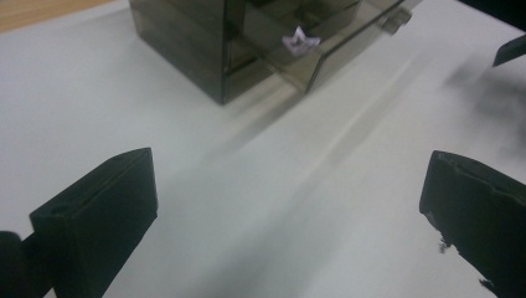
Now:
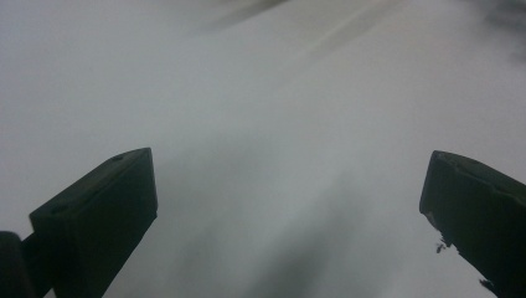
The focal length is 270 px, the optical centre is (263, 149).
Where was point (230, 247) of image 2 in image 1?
out of view
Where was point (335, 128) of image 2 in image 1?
[342, 257]
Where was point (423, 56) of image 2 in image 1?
[420, 160]
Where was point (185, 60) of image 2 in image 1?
[203, 190]
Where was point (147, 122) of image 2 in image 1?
[172, 268]
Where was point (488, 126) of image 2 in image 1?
hidden
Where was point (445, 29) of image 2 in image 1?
[439, 123]
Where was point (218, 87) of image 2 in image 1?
[235, 220]
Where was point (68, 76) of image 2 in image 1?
hidden
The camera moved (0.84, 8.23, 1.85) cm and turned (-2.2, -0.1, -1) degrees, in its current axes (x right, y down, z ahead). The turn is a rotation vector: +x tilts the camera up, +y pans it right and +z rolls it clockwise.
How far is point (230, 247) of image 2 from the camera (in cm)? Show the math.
In image 1: out of view, so can't triangulate
Depth by eye ~ 12.4 cm
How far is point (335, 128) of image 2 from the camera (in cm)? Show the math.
In image 1: (342, 257)
Lens distortion: small
With the camera's turn undone = (342, 257) rotated by (2.2, 0.1, 1) degrees = (340, 247)
Disparity in y = 247 - 128 = 119 px
Pixels from centre = 247 - 149 = 98 px
Depth = (focal length * move down - pixels from centre * move ahead) / disparity = (270 * 8.23 - 98 * 1.85) / 119 = (2222.1 - 181.3) / 119 = 2040.8 / 119 = 17.1 cm
